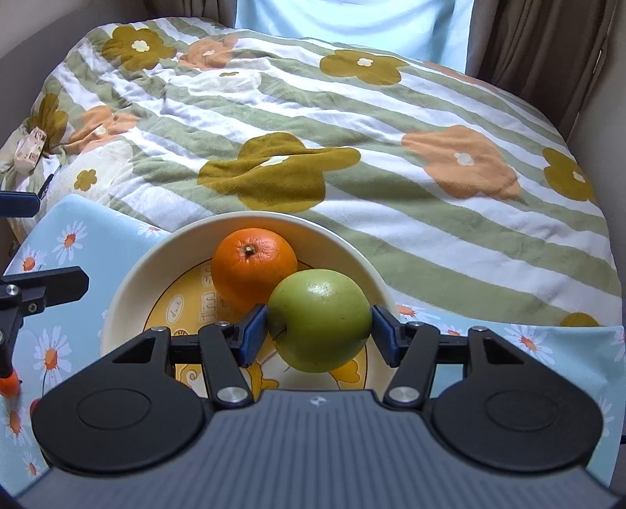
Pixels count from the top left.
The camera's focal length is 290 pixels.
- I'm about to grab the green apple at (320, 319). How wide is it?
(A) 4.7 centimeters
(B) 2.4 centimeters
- (A) 4.7 centimeters
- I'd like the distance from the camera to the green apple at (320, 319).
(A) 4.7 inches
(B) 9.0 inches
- (A) 4.7 inches
